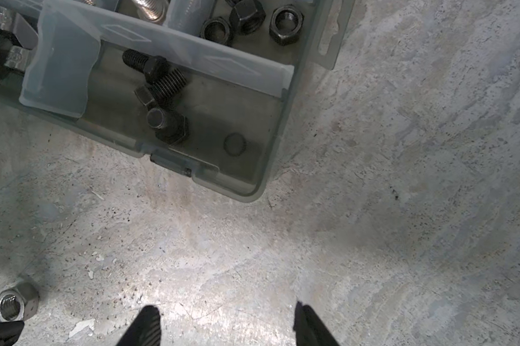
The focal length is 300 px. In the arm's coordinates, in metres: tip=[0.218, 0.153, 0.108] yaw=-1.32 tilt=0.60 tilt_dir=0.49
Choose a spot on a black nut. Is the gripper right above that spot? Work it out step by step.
Black nut: at (248, 12)
Spot straight below the gripper: (244, 252)
Error right in the image ≈ 0.006 m
Error up in the image ≈ 0.143 m
Image right, in the arm's axes = (cos(yaw), sin(yaw)) = (cos(-1.32), sin(-1.32)) = (0.248, -0.969)
Image up, in the arm's axes = (-sin(yaw), cos(yaw)) = (0.969, 0.248)
Move = error right × image right + error up × image up = 0.006 × (0.248, -0.969) + 0.143 × (0.969, 0.248) = (0.140, 0.030) m
New position = tip + move = (0.218, 0.153) + (0.140, 0.030) = (0.358, 0.183) m
Distance to move = √(0.140² + 0.030²) = 0.143 m
Lined up (within 0.02 m)? 0.143 ≥ 0.02, so no
